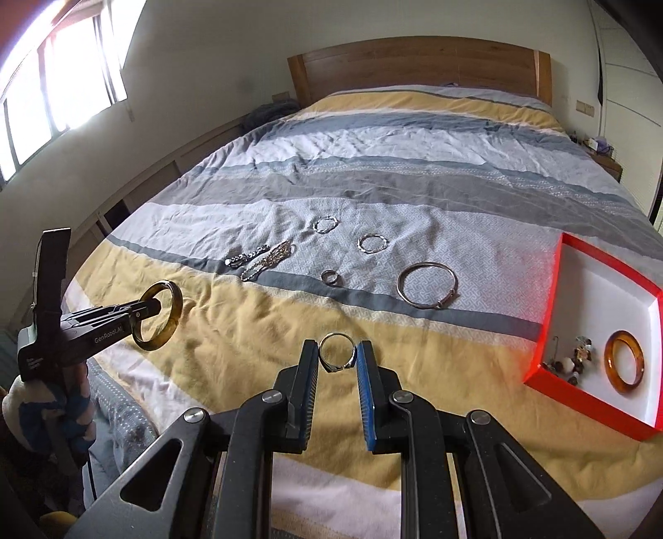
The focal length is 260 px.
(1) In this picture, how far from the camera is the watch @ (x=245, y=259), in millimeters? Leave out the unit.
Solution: 371
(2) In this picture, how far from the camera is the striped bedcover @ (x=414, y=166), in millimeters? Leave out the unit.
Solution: 513
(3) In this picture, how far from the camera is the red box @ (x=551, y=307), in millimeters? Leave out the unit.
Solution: 178
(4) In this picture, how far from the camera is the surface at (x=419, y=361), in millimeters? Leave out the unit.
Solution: 217
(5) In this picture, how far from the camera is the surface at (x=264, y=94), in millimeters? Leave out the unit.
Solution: 1701
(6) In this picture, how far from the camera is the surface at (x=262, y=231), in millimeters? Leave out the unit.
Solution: 410
